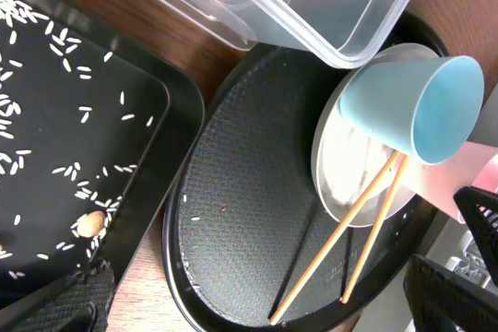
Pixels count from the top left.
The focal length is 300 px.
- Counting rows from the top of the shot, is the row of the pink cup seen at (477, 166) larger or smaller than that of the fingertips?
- Smaller.
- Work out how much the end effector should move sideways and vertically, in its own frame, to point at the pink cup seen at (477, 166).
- Right by 18.5 cm and down by 3.9 cm.
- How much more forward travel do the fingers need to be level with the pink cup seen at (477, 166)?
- 15.8 cm.
